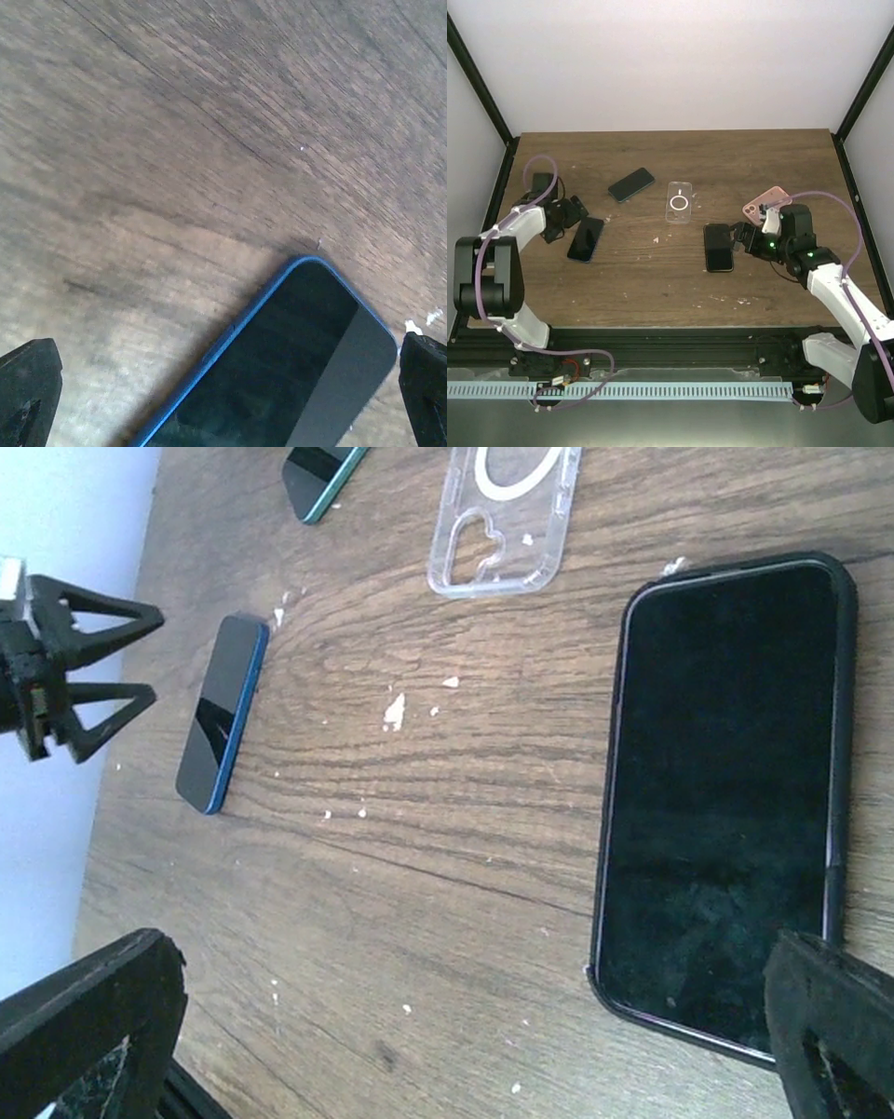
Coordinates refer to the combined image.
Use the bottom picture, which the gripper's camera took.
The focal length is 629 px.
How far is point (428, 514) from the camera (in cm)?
34.2
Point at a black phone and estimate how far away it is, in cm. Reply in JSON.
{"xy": [732, 799], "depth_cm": 19.2}
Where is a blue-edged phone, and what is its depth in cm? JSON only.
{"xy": [222, 711], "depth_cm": 46.5}
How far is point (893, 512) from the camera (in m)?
0.184
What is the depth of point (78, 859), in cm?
72.5
